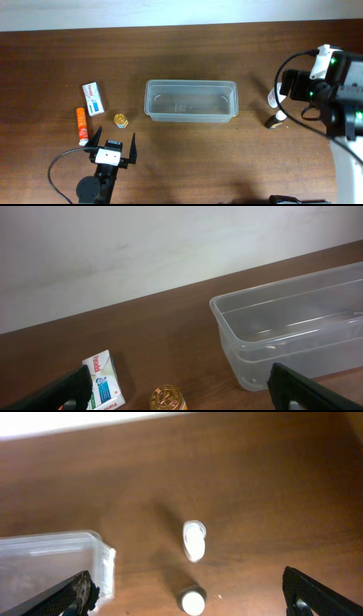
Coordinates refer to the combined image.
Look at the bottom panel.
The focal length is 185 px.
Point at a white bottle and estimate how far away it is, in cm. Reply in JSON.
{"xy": [194, 539], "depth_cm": 27.1}
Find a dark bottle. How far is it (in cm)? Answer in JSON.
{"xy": [192, 600], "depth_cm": 25.6}
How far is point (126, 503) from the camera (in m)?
0.421
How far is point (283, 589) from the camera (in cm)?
8.7
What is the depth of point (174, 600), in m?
0.355
